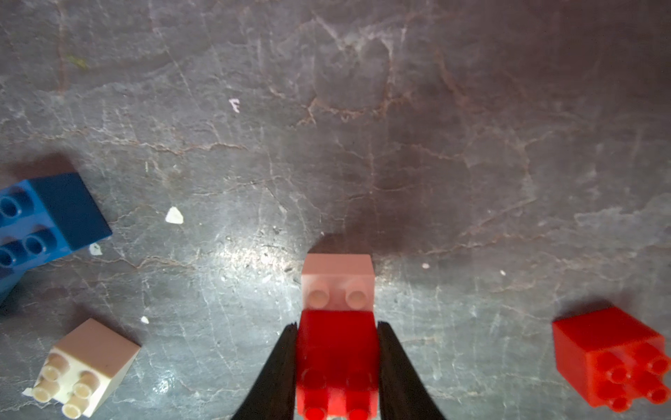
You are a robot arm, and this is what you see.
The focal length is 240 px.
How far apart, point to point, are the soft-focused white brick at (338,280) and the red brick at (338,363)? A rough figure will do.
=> Around 1 inch.
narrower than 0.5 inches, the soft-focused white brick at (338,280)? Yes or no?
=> No.
